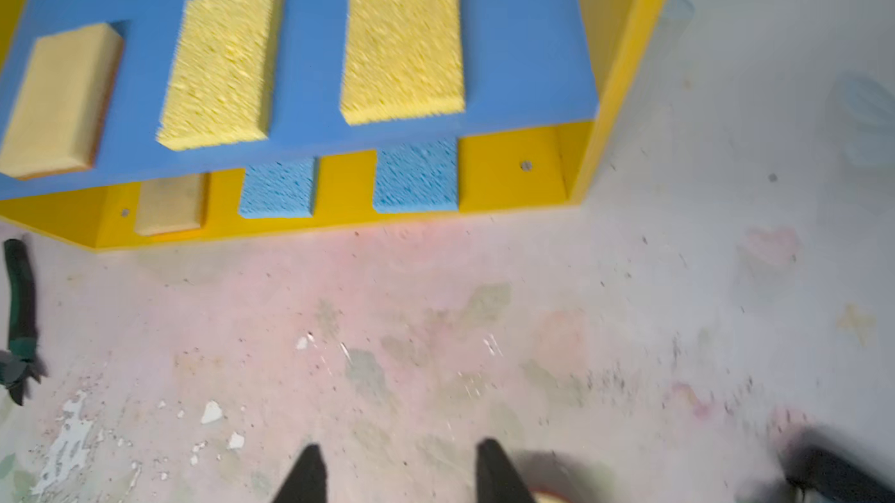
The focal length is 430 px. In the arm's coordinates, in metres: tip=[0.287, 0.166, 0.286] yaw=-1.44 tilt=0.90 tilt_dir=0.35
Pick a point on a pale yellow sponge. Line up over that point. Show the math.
Pale yellow sponge: at (215, 109)
Where the gripper would land: (481, 427)
Offset right in the picture ≈ -0.154 m
Offset up in the picture ≈ 0.190 m
Picture right, in the arm's axes = (cos(yaw), sin(yaw)) = (cos(-1.44), sin(-1.44)) = (0.130, -0.991)
Picture up, in the arm's axes = (-sin(yaw), cos(yaw)) = (0.991, 0.130)
Move = offset right * picture right + offset up * picture up = -0.154 * (0.130, -0.991) + 0.190 * (0.991, 0.130) = (0.168, 0.177) m
Target = tip + move = (0.287, 0.166) + (0.168, 0.177) = (0.455, 0.343) m
Length of the move = sqrt(0.168^2 + 0.177^2) = 0.244 m
Already lined up (within 0.02 m)? 0.244 >= 0.02, so no
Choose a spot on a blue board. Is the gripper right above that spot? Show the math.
Blue board: at (523, 34)
Where the gripper would land: (481, 427)
Offset right in the picture ≈ 0.055 m
Offset up in the picture ≈ 0.218 m
Picture right, in the arm's axes = (cos(yaw), sin(yaw)) = (cos(-1.44), sin(-1.44)) = (0.130, -0.991)
Picture up, in the arm's axes = (-sin(yaw), cos(yaw)) = (0.991, 0.130)
Move = offset right * picture right + offset up * picture up = 0.055 * (0.130, -0.991) + 0.218 * (0.991, 0.130) = (0.223, -0.026) m
Target = tip + move = (0.287, 0.166) + (0.223, -0.026) = (0.510, 0.140) m
Length of the move = sqrt(0.223^2 + (-0.026)^2) = 0.225 m
Lined up (within 0.02 m)? 0.225 >= 0.02, so no
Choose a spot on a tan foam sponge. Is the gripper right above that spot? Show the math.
Tan foam sponge: at (53, 132)
Where the gripper would land: (481, 427)
Offset right in the picture ≈ -0.285 m
Offset up in the picture ≈ 0.189 m
Picture right, in the arm's axes = (cos(yaw), sin(yaw)) = (cos(-1.44), sin(-1.44)) = (0.130, -0.991)
Picture up, in the arm's axes = (-sin(yaw), cos(yaw)) = (0.991, 0.130)
Move = offset right * picture right + offset up * picture up = -0.285 * (0.130, -0.991) + 0.189 * (0.991, 0.130) = (0.150, 0.307) m
Target = tip + move = (0.287, 0.166) + (0.150, 0.307) = (0.437, 0.473) m
Length of the move = sqrt(0.150^2 + 0.307^2) = 0.342 m
Lined up (within 0.02 m)? 0.342 >= 0.02, so no
